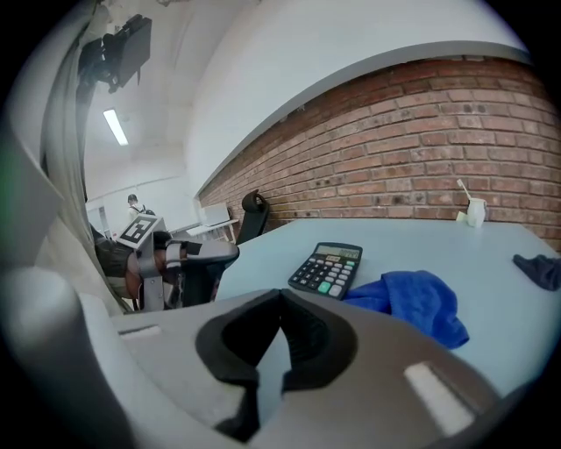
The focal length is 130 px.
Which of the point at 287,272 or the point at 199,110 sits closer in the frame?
the point at 287,272

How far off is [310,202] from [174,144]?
13.072 ft

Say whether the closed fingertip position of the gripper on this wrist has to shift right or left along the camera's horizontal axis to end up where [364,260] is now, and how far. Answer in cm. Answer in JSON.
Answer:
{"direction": "right", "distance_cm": 22.3}

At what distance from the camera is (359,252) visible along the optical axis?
10.39 inches

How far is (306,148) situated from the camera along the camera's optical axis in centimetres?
71.5

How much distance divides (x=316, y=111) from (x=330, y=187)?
435 mm

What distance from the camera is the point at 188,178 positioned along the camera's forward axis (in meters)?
2.808

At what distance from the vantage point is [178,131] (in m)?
2.259

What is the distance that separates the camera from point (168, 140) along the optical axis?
2414 mm

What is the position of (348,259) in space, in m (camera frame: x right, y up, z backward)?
(0.145, -0.074, -0.264)

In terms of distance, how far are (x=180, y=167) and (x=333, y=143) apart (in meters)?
3.741

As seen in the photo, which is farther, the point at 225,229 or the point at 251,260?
the point at 225,229

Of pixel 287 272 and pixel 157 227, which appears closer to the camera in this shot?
pixel 157 227

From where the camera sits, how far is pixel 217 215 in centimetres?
166.3

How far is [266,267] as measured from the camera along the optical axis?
1.288 feet

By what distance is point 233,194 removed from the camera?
1.567 metres

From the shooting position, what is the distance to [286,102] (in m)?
0.549

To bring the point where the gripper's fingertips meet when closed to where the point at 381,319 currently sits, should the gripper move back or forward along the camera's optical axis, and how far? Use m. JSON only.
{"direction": "back", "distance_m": 0.052}

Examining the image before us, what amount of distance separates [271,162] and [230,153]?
1.497ft

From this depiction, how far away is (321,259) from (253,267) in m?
0.221

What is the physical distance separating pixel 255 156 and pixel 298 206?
1.969 feet

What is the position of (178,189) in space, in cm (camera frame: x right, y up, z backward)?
(-257.8, 88.4, -280.5)

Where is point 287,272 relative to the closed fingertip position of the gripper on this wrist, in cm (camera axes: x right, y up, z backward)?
(2.6, -7.6, -24.2)

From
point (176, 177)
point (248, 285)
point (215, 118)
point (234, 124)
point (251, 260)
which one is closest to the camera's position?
point (248, 285)

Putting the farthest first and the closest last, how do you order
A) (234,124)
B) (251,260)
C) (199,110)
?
(199,110) → (234,124) → (251,260)

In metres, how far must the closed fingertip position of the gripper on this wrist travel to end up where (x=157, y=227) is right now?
0.186

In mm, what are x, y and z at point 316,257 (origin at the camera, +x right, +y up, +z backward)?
(86, -78, -308)
